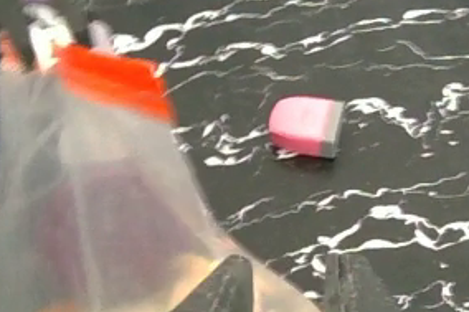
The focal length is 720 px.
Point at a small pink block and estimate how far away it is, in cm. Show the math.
Pixel: (303, 122)
Opposite edges: (269, 119), (340, 131)
Apparent size = √((340 − 269)² + (131 − 119)²) = 72 px
True size ≈ 5.4 cm
Depth = focal length × true size ÷ apparent size = 720 × 5.4 ÷ 72 = 54.0 cm
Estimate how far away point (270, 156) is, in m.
0.539
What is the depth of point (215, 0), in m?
0.656
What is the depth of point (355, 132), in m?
0.554
